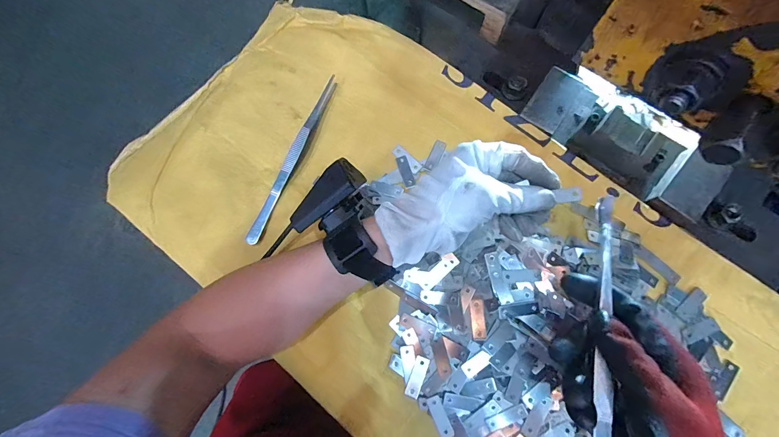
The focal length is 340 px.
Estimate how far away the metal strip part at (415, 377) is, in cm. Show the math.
Edge pixels: (424, 357), (409, 397)
Physical size ~ 3.8 cm
Apparent size = sqrt((424 - 409)**2 + (397 - 357)**2) = 43 px
Distance = focal length * physical size / apparent size = 340 * 3.8 / 43 = 30.0 cm
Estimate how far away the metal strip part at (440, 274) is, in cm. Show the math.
Edge pixels: (422, 287), (455, 256)
Physical size ~ 4.4 cm
Apparent size = sqrt((455 - 422)**2 + (287 - 256)**2) = 45 px
Distance = focal length * physical size / apparent size = 340 * 4.4 / 45 = 33.2 cm
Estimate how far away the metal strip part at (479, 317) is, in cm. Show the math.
Edge pixels: (475, 298), (480, 340)
Physical size ~ 3.8 cm
Apparent size = sqrt((480 - 475)**2 + (340 - 298)**2) = 42 px
Distance = focal length * physical size / apparent size = 340 * 3.8 / 42 = 30.8 cm
